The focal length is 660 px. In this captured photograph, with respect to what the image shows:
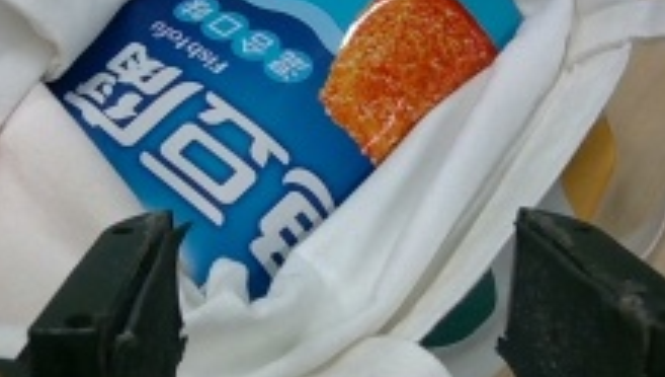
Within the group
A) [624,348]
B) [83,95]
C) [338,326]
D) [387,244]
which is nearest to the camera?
[624,348]

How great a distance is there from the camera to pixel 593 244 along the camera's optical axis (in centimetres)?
9.2

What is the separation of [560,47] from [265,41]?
11.0cm

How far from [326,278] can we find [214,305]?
0.05 metres

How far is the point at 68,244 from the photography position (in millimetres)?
180

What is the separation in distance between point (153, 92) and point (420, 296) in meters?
0.12

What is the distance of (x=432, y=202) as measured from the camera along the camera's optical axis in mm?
195

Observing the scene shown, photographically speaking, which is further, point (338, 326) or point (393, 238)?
point (393, 238)

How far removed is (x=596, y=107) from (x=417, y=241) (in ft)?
0.28

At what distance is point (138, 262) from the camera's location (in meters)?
0.08

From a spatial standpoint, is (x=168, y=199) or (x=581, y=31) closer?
(x=168, y=199)

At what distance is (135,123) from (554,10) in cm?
16.8

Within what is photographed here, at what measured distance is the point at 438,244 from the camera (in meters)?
0.19

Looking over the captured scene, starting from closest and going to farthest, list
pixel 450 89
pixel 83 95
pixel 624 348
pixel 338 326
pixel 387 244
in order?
pixel 624 348 < pixel 338 326 < pixel 387 244 < pixel 83 95 < pixel 450 89

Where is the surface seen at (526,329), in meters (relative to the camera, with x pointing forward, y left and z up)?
(0.098, -0.029, -0.021)

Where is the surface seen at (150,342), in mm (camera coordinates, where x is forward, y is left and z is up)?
(82, 23, -20)

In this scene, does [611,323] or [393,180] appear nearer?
[611,323]

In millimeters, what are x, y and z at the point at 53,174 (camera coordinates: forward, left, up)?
(196, 85, 4)

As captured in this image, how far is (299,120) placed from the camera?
8.87 inches

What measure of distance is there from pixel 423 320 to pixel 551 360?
83 mm

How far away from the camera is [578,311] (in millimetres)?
86

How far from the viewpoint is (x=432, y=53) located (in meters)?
0.25

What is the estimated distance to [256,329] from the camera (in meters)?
0.15
